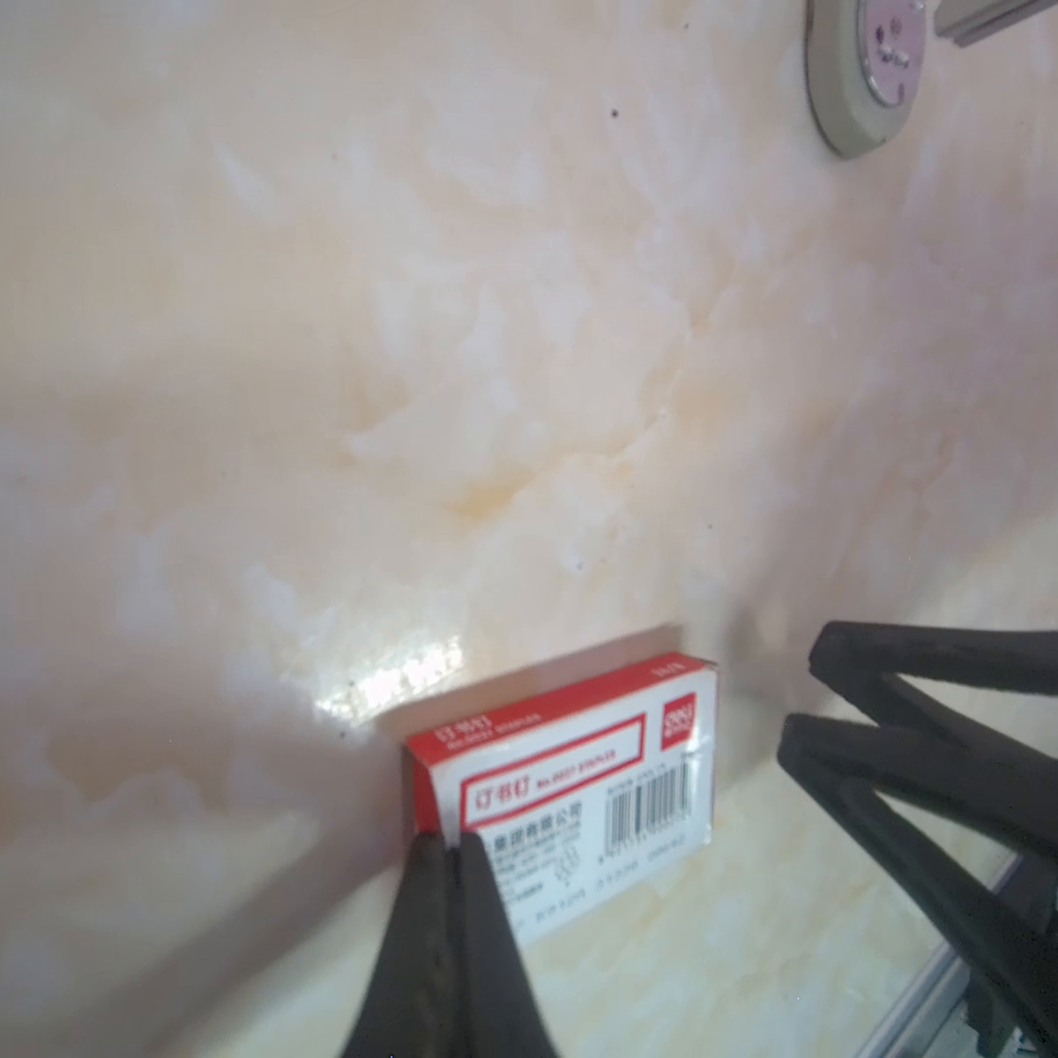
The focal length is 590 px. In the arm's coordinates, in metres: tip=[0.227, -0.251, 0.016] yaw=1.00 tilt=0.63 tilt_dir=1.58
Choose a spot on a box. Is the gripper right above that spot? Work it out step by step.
Box: pixel (580, 773)
Going straight down, the gripper lands at: (410, 836)
Error right in the picture ≈ 0.028 m
Error up in the picture ≈ 0.008 m
Picture right, in the arm's axes = (cos(yaw), sin(yaw)) = (cos(1.00), sin(1.00)) = (0.540, 0.841)
Picture up, in the arm's axes = (-sin(yaw), cos(yaw)) = (-0.841, 0.540)
Move = error right × picture right + error up × picture up = 0.028 × (0.540, 0.841) + 0.008 × (-0.841, 0.540) = (0.008, 0.028) m
Target = tip + move = (0.227, -0.251) + (0.008, 0.028) = (0.235, -0.223) m
Distance to move = √(0.008² + 0.028²) = 0.029 m
Lined up (within 0.02 m)? 0.029 ≥ 0.02, so no
